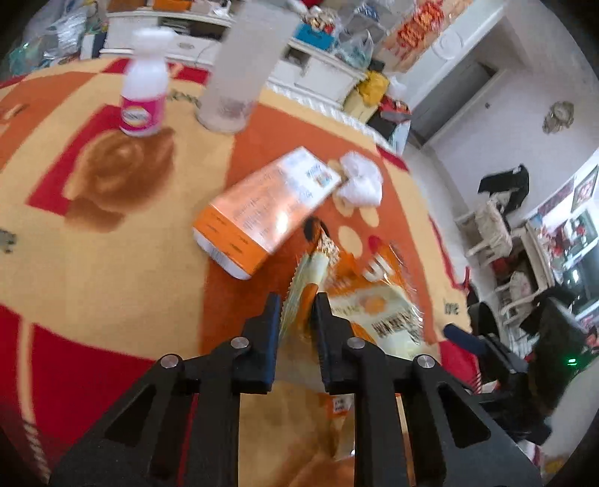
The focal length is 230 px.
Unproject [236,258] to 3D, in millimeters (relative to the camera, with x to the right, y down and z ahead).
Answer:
(-39, 10, 145)

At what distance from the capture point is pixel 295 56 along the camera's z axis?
1290mm

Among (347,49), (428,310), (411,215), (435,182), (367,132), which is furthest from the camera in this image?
(435,182)

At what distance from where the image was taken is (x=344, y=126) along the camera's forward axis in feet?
1.27

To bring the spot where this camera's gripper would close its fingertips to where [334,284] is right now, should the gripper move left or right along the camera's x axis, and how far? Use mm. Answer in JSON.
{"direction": "right", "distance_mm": 23}

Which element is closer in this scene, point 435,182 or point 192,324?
point 192,324

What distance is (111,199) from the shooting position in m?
0.13

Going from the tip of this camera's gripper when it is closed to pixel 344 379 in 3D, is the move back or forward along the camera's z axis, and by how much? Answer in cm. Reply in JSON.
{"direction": "back", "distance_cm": 6.5}

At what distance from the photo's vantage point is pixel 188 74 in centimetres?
26.3

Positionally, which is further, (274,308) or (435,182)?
(435,182)

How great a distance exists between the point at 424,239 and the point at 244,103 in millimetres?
313

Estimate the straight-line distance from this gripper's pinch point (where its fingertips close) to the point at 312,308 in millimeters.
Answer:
19

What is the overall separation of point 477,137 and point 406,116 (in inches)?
62.92

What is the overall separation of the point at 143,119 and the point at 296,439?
29.6 cm

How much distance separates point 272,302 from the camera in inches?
4.15

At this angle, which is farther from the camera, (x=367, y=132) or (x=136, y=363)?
(x=367, y=132)

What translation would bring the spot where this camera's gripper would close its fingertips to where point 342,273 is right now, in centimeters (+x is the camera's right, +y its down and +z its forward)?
(2.9, -1.6, 0.9)

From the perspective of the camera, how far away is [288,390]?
133 mm

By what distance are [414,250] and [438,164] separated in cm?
324.4

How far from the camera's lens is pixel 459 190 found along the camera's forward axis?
2.37m

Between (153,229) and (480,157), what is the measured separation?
3.31 metres

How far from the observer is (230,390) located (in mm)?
56

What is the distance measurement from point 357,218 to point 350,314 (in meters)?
0.15

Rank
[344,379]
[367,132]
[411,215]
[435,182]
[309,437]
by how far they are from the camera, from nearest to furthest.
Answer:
[344,379] < [309,437] < [411,215] < [367,132] < [435,182]

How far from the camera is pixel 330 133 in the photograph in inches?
13.48

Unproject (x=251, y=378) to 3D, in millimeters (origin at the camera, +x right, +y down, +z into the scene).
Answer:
(-15, 44, 64)

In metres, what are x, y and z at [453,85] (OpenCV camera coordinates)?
(2.601, -2.624, 2.450)
